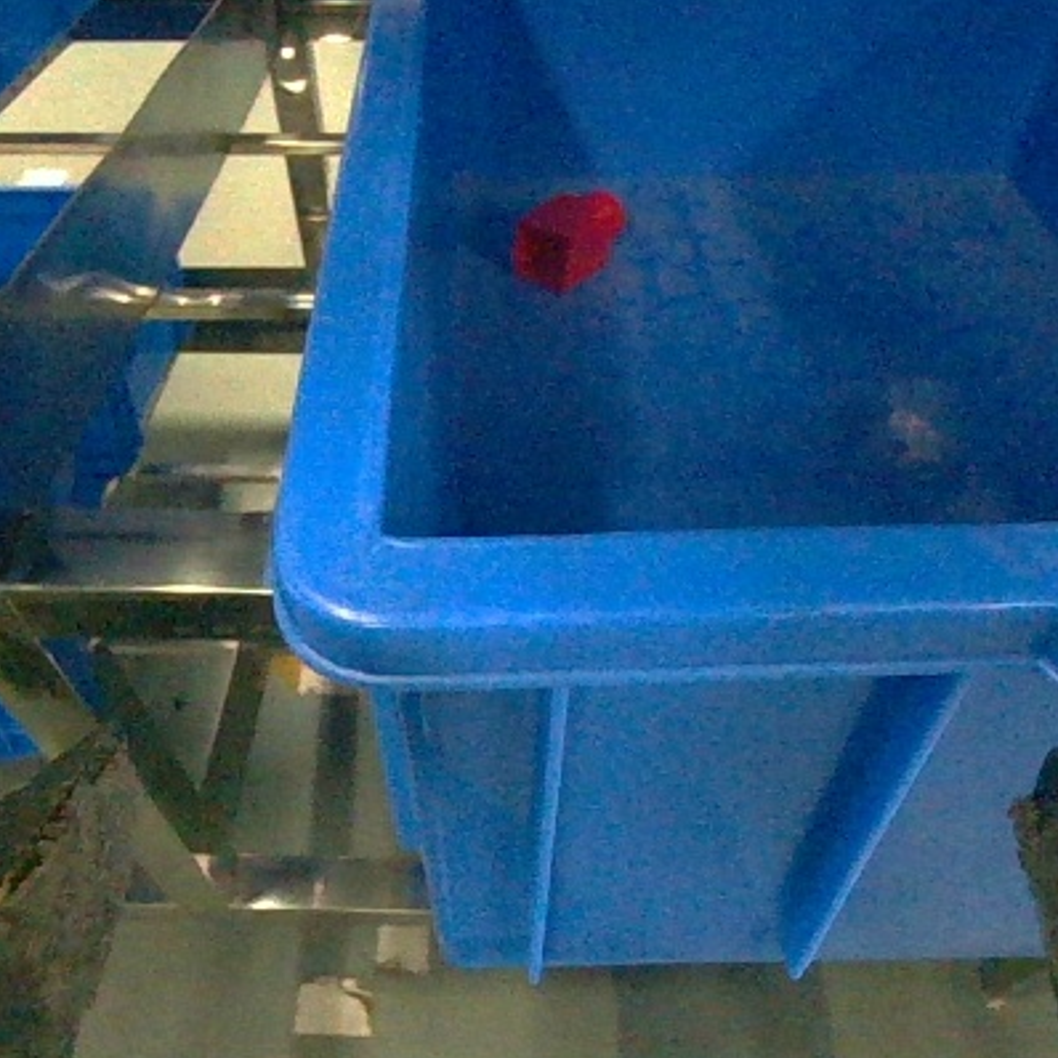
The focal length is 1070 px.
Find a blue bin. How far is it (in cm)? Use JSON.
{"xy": [679, 583], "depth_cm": 15.9}
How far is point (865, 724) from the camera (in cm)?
19.4
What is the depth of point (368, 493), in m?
0.174
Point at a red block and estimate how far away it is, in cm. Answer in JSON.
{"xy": [564, 237], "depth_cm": 51.8}
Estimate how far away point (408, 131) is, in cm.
27.3
